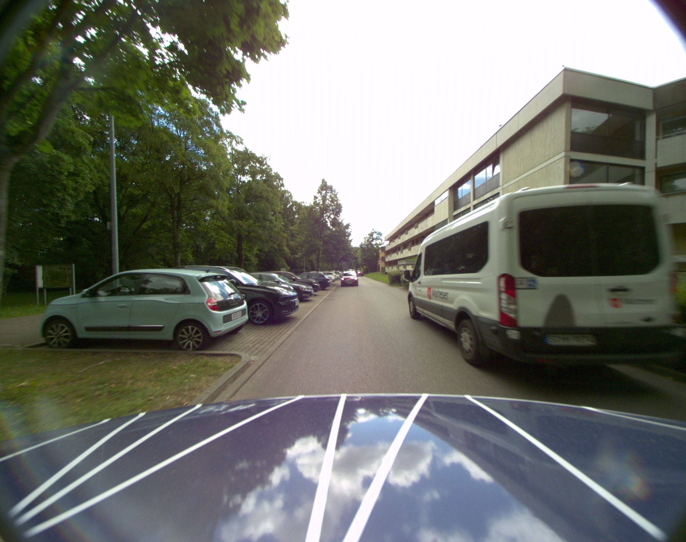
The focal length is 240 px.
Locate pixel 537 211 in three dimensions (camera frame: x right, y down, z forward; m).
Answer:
(1.87, -0.60, 2.33)

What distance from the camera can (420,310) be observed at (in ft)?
20.6

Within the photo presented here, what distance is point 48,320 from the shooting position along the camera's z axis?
4412 mm

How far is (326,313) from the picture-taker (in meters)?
9.67

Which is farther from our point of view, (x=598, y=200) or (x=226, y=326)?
(x=226, y=326)

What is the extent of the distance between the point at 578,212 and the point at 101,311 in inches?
274

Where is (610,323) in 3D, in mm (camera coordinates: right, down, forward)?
(2190, 406, 1984)

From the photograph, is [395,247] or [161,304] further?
[395,247]

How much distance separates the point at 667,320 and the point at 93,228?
30.6m

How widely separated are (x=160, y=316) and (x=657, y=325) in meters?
6.32

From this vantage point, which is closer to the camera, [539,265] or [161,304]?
[539,265]

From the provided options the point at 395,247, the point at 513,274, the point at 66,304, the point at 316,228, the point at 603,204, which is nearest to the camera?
the point at 603,204

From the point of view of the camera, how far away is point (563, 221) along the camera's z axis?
82.0 inches

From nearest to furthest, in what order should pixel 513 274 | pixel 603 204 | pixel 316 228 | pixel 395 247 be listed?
pixel 603 204 < pixel 513 274 < pixel 316 228 < pixel 395 247

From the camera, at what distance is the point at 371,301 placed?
43.2 ft

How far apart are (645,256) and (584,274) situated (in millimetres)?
583

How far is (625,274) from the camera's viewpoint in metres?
2.03

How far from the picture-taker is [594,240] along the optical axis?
2.13m

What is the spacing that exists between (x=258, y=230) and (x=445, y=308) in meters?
20.7

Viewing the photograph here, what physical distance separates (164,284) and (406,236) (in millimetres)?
38003

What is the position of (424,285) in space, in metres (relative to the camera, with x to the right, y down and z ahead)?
(2.16, 0.32, 6.50)

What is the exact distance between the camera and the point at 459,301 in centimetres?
391

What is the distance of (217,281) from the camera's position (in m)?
5.26
